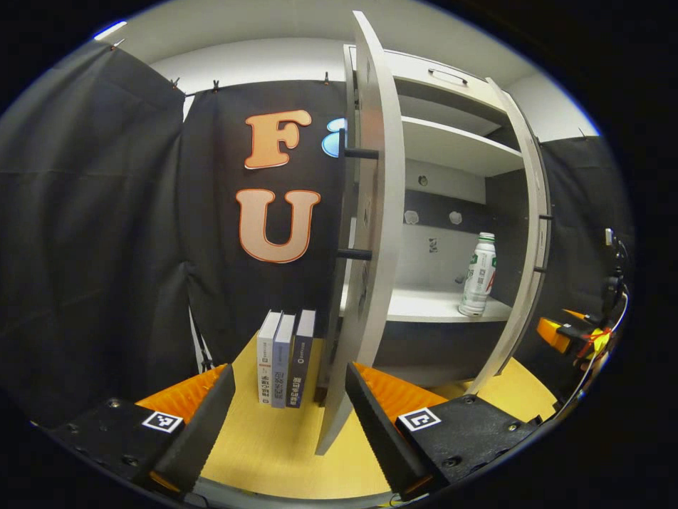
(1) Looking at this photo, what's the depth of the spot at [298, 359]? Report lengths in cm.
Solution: Roughly 44.2 cm from the viewpoint.
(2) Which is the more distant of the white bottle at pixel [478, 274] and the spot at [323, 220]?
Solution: Looks like the spot at [323, 220].
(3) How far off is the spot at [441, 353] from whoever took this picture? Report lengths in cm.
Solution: Somewhere near 56.0 cm.
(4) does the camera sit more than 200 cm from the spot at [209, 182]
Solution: no
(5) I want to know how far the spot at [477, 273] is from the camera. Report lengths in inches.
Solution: 16.6 in, roughly.
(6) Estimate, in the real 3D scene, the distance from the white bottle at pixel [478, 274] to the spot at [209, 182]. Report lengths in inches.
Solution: Around 37.5 in.
